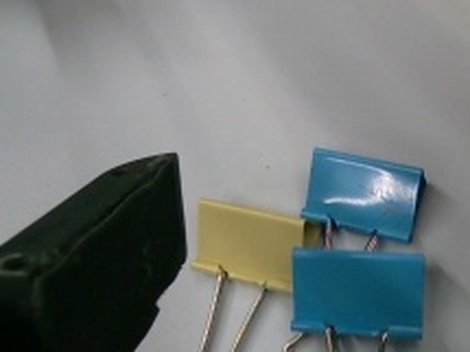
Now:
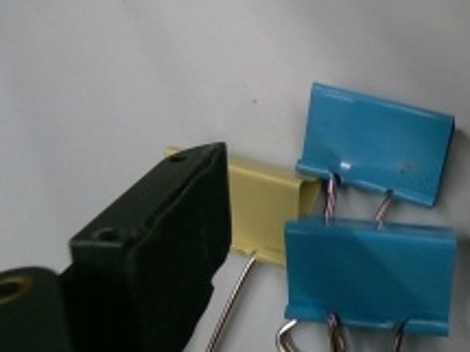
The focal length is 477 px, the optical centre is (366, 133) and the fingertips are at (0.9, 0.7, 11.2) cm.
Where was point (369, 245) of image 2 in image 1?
[358, 265]
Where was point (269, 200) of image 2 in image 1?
[279, 238]
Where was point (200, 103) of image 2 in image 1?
[223, 170]
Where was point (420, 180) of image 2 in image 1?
[398, 220]
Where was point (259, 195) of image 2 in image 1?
[270, 234]
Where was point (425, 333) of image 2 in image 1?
[403, 338]
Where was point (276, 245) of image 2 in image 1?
[285, 276]
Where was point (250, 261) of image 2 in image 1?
[261, 290]
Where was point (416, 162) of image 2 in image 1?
[394, 206]
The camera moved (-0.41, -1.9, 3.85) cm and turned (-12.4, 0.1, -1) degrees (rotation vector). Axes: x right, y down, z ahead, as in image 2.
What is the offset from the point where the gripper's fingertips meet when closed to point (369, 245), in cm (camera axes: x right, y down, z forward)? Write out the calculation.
Same point in image 1: (358, 265)
Lens distortion: small
Without the rotation = (358, 265) rotated by (12.4, -0.1, 1) degrees = (356, 158)
Parallax in y = 158 - 245 = -87 px
Pixels from centre = 158 - 133 = 25 px
Depth = (focal length * move down - pixels from centre * move ahead) / parallax = (477 * (-1.9) - 25 * 3.85) / (-87) = (-906.3 - 96.25) / (-87) = -1002.55 / (-87) = 11.5 cm
Right of the camera = (x - centre x) * depth / focal length = (369 - 366) * 11.5 / 477 = 0.1 cm
Down from the camera = (y - centre y) * depth / focal length = (245 - 133) * 11.5 / 477 = 2.7 cm
From the fingertips = (right, down, depth) - fingertips = (0.1, 2.7, 11.5) - (0.9, 0.7, 11.2) = (-0.8, 2.0, 0.3) cm
Between the fingers? no
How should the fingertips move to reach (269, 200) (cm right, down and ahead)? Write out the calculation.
Same point in image 1: (279, 238)
Lens distortion: small
Without the rotation = (279, 238) rotated by (12.4, -0.1, 1) degrees = (279, 132)
Parallax in y = 132 - 200 = -68 px
Pixels from centre = 132 - 133 = -1 px
Depth = (focal length * move down - pixels from centre * move ahead) / parallax = (477 * (-1.9) - (-1) * 3.85) / (-68) = (-906.3 - (-3.85)) / (-68) = -902.45 / (-68) = 13.3 cm
Right of the camera = (x - centre x) * depth / focal length = (269 - 366) * 13.3 / 477 = -2.7 cm
Down from the camera = (y - centre y) * depth / focal length = (200 - 133) * 13.3 / 477 = 1.9 cm
From the fingertips = (right, down, depth) - fingertips = (-2.7, 1.9, 13.3) - (0.9, 0.7, 11.2) = (-3.6, 1.2, 2.1) cm
Between the fingers? no
